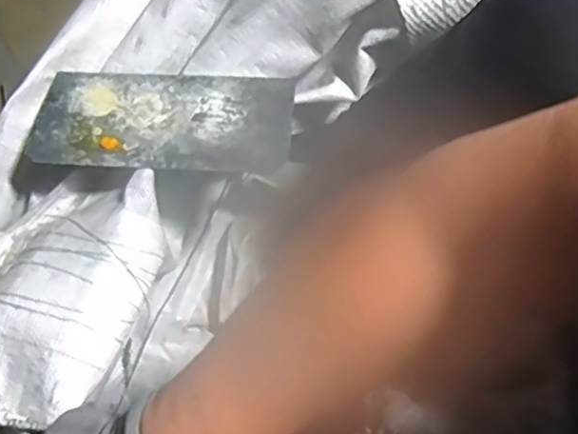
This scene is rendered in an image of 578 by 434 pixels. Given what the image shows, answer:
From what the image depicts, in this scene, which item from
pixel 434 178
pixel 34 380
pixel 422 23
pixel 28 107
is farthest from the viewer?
pixel 28 107

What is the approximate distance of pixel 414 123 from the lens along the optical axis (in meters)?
0.640

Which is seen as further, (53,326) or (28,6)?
(28,6)

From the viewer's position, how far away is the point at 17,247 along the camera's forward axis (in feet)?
1.882

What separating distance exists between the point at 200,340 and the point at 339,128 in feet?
0.928

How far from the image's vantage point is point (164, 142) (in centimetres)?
55.6

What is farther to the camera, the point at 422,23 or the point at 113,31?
the point at 113,31

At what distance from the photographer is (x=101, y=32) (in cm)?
62.2

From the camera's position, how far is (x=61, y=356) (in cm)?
47.2

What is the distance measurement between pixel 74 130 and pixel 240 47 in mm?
173

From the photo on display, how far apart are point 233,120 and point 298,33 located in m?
0.099

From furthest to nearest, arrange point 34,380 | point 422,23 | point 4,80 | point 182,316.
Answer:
point 4,80 > point 182,316 > point 422,23 > point 34,380

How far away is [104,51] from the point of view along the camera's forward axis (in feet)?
2.058

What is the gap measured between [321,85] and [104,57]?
8.74 inches

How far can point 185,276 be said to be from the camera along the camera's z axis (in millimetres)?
715

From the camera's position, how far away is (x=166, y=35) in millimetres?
605

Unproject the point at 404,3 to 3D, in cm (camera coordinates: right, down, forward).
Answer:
(9.4, -17.5, 51.9)

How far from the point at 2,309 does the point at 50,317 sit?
44mm

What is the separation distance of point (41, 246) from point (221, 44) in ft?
0.813

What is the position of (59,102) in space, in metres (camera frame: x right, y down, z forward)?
(-0.218, -0.109, 0.588)

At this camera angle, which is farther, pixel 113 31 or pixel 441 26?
pixel 113 31

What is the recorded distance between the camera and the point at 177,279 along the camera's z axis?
71.1cm

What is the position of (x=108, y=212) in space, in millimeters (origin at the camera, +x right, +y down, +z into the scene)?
(-154, -4, 530)
